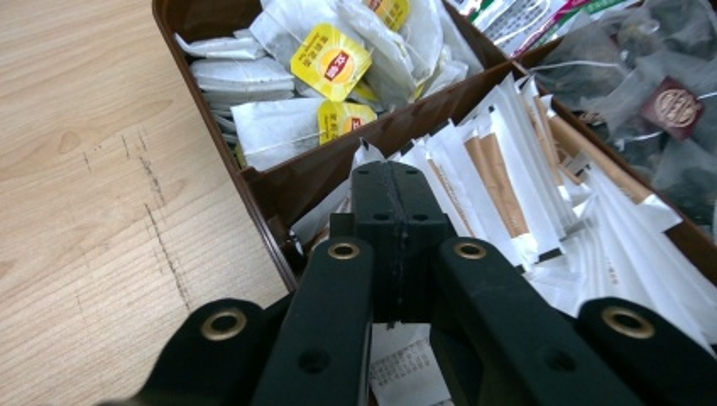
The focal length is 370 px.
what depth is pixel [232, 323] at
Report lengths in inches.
Around 2.5 inches.
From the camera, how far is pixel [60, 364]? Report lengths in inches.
Around 5.8 inches.
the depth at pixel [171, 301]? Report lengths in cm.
Around 16.0 centimeters.
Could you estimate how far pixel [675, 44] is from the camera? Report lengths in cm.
Around 16.2 centimeters.
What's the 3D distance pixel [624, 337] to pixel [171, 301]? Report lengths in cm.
Around 16.3 centimeters.
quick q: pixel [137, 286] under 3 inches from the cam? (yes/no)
No.
